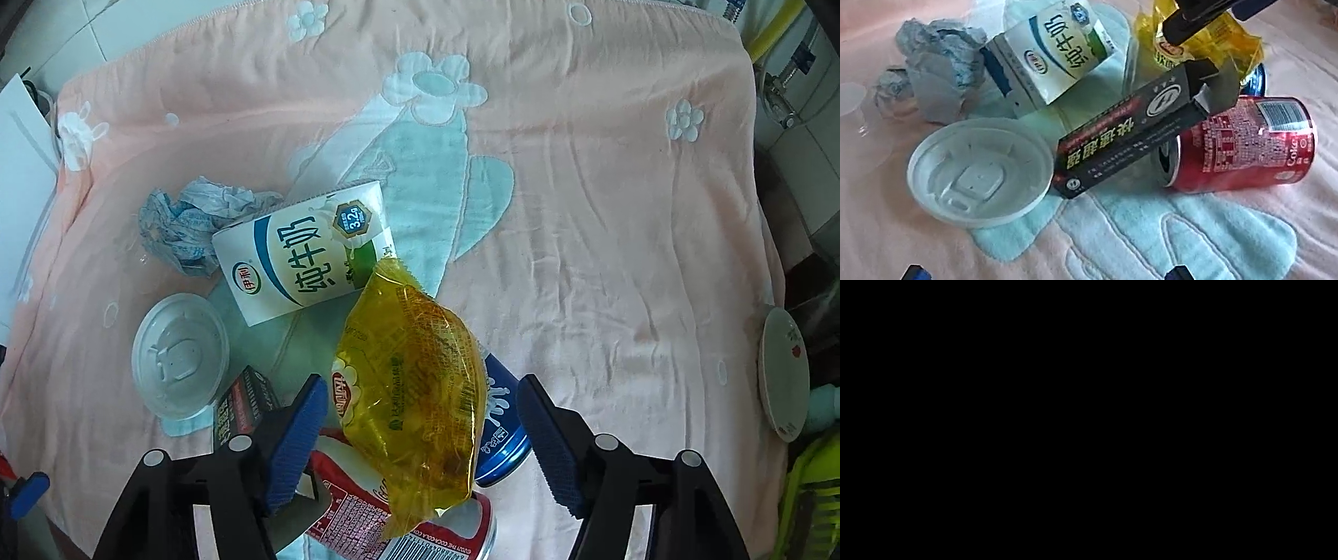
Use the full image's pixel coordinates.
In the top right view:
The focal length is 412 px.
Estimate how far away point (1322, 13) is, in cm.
52.0
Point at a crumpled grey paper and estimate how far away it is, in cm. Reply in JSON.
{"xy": [938, 65], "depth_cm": 27.1}
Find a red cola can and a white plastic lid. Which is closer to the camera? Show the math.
Red cola can: pixel (1244, 147), depth: about 23.1 cm
White plastic lid: pixel (977, 175), depth: about 27.7 cm
Comparison: 23.1 < 27.7
Closer to the camera: red cola can
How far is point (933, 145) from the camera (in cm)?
28.5
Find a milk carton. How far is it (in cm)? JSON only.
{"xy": [1051, 52], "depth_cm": 30.6}
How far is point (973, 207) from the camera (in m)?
0.258
